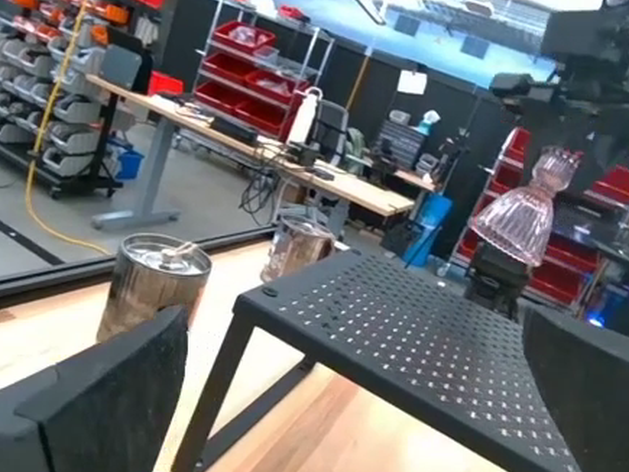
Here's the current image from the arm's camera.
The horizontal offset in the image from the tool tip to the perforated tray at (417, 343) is 1.9 inches to the right.
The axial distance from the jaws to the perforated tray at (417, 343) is 5.9 inches.
